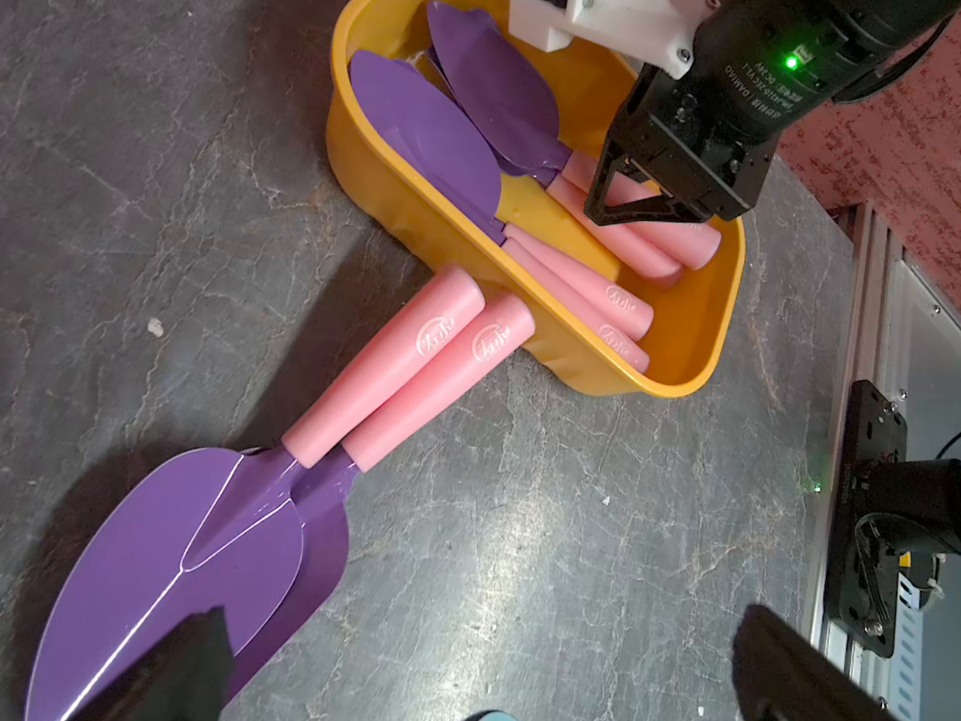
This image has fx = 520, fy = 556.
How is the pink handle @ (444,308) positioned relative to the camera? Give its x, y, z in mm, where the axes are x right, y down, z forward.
(-14, -12, 225)
